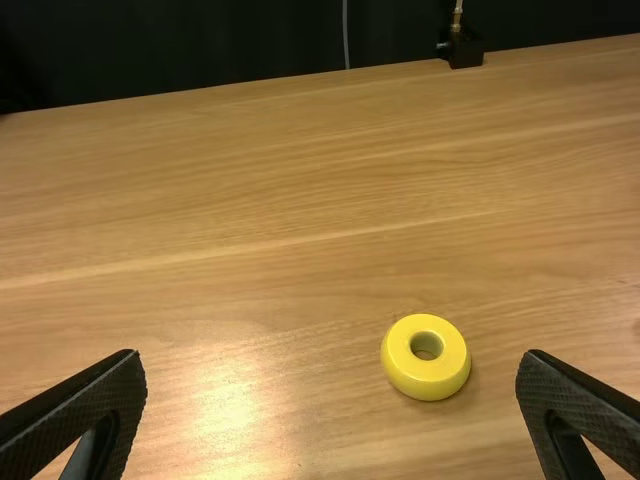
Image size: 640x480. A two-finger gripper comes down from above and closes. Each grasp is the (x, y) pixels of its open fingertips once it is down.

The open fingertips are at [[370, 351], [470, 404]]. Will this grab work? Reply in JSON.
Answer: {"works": true}

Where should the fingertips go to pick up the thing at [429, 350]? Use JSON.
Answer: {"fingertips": [[364, 349], [487, 381]]}

